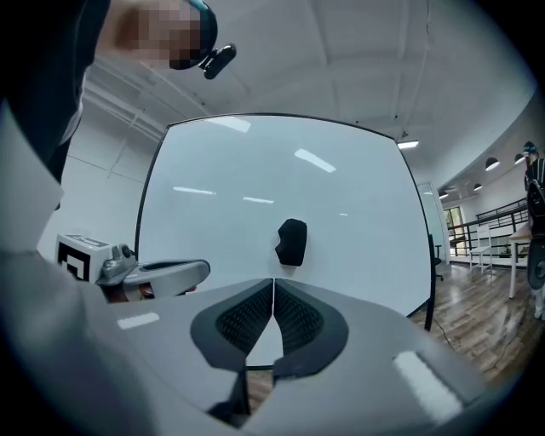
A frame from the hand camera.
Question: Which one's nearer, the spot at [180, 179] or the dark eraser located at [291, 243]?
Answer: The dark eraser located at [291, 243]

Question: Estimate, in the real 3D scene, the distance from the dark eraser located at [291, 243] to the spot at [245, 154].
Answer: 33.1cm

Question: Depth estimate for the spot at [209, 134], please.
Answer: 43.1cm

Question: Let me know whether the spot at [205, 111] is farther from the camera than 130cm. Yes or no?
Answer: Yes

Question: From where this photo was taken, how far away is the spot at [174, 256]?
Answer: 31.9cm

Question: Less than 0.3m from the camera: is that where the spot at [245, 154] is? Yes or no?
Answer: No

